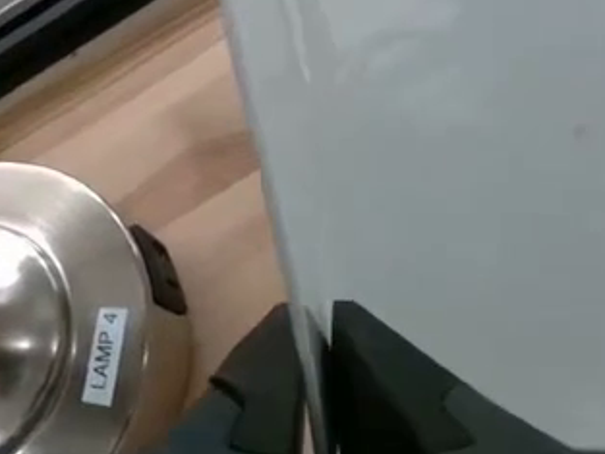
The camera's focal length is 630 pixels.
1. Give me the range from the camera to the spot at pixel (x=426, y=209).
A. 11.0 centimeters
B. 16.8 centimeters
B
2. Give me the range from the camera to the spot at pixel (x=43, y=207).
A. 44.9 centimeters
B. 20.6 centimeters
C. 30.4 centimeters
B
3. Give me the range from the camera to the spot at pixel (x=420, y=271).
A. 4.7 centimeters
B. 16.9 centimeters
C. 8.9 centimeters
B
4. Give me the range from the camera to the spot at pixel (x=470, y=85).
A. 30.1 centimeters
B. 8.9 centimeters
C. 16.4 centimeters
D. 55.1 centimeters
C
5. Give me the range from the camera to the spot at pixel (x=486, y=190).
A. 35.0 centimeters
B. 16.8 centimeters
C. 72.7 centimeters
B
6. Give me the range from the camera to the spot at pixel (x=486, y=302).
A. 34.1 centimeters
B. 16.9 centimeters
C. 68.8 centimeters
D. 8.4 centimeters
B
